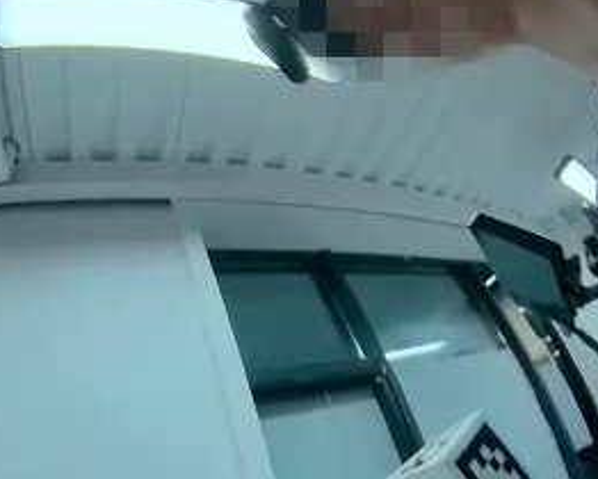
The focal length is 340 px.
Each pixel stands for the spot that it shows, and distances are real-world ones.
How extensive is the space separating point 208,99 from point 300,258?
3.914 ft

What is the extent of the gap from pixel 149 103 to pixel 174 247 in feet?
2.341

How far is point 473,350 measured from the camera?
2.614 m

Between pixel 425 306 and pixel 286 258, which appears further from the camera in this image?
pixel 425 306

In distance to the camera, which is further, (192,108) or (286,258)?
(286,258)

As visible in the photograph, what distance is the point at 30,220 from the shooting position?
51.47 inches

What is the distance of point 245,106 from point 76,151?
0.888 metres

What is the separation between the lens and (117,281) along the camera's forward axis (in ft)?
4.193

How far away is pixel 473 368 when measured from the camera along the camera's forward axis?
2465 mm

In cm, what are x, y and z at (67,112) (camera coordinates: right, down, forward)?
(-101.6, -66.6, 138.7)

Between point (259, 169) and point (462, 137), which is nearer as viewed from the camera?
point (259, 169)

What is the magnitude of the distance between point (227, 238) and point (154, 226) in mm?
558

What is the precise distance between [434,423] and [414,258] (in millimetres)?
1405

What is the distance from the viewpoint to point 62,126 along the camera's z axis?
1413mm

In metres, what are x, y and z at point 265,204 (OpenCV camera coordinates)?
(-0.182, -0.203, 2.028)

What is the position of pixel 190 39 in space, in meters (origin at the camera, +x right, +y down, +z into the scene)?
(-0.298, -0.660, 1.058)

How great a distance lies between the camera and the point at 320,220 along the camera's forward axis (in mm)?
2292

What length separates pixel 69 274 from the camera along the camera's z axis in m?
1.190

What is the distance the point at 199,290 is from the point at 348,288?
3.786 feet

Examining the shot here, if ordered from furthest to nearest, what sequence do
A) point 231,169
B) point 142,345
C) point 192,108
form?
point 231,169, point 192,108, point 142,345

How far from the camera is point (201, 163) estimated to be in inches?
75.17

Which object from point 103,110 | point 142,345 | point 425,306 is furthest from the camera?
point 425,306

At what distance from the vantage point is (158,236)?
1.580 m
